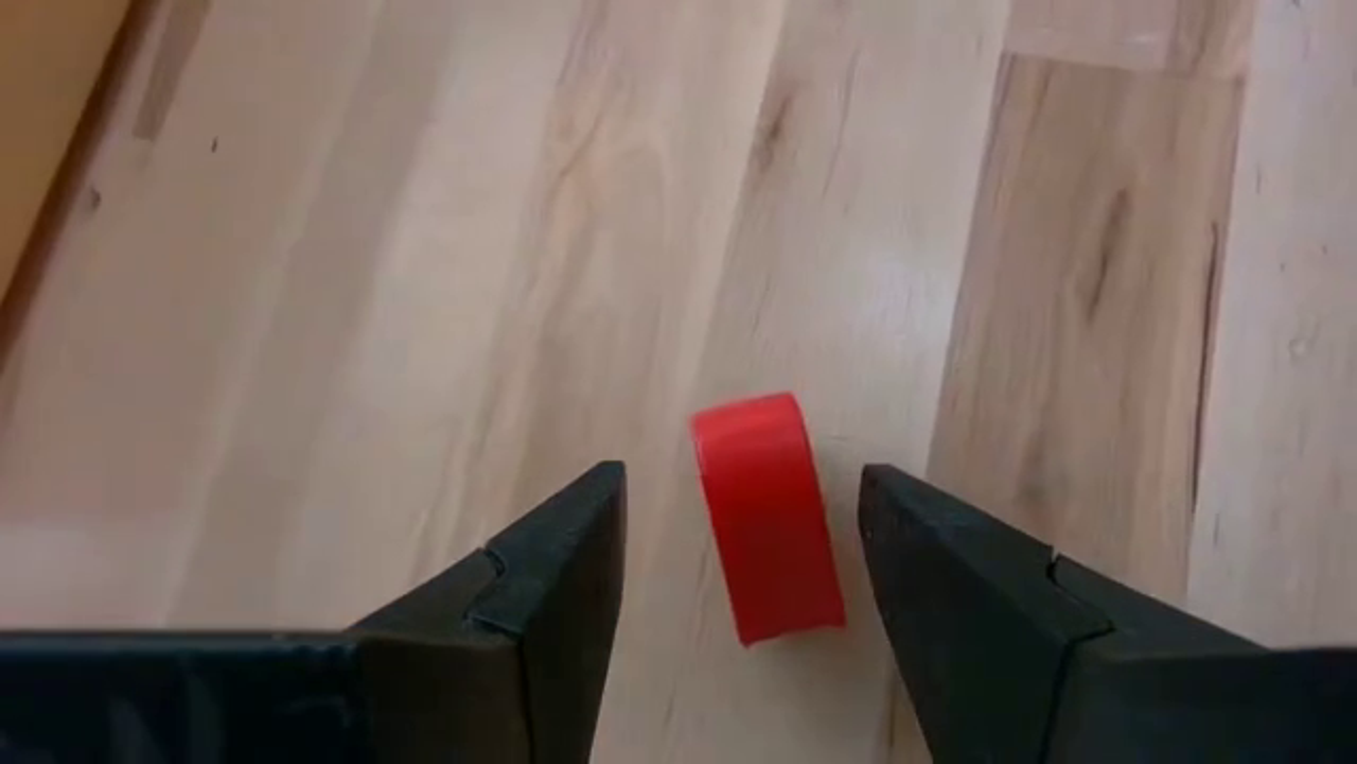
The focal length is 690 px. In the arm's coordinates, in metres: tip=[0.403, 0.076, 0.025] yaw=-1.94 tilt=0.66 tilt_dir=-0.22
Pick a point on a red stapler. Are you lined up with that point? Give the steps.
Red stapler: pixel (764, 516)
Where the gripper would land, going straight down: (746, 507)
Gap right in the picture ≈ 0.003 m
Gap up in the picture ≈ -0.002 m
Picture right, in the arm's axes = (cos(yaw), sin(yaw)) = (cos(-1.94), sin(-1.94)) = (-0.361, -0.933)
Picture up, in the arm's axes = (-sin(yaw), cos(yaw)) = (0.933, -0.361)
Move = gap right · picture right + gap up · picture up = 0.003 · (-0.361, -0.933) + (-0.002) · (0.933, -0.361) = (-0.003, -0.002) m
Target = tip + move = (0.403, 0.076) + (-0.003, -0.002) = (0.400, 0.074) m
Distance to move = √((-0.003)² + (-0.002)²) = 0.004 m
Lined up (within 0.02 m)? 0.004 < 0.02, so yes
